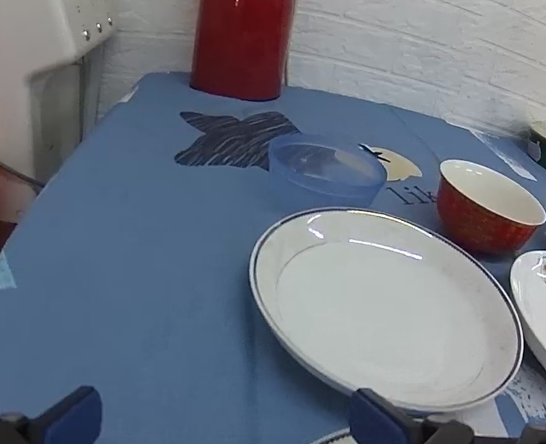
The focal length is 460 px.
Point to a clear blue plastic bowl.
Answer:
(327, 168)

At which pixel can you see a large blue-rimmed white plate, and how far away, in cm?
[385,304], 28.9 cm

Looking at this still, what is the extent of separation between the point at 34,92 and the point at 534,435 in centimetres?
60.7

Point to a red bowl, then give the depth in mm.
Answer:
(490, 211), 340 mm

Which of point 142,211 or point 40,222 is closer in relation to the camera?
point 40,222

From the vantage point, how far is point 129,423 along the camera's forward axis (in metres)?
0.189

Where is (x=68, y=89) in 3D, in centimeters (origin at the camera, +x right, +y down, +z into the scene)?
(-31.3, -21.6, 65.4)

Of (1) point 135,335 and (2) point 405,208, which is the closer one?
(1) point 135,335

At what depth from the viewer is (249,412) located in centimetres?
20.9

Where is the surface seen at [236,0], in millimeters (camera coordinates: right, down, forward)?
(-43, -303, 577)

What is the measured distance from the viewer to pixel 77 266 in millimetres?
275

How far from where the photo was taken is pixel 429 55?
73.2 centimetres

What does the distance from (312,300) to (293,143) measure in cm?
17.6

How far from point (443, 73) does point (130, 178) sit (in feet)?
1.977

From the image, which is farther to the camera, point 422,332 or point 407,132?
point 407,132

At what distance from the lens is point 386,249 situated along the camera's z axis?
1.077ft

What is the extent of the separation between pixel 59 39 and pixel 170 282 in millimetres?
364

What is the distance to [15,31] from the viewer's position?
1.482 feet

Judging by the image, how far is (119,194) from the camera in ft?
1.177

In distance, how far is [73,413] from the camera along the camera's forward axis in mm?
108
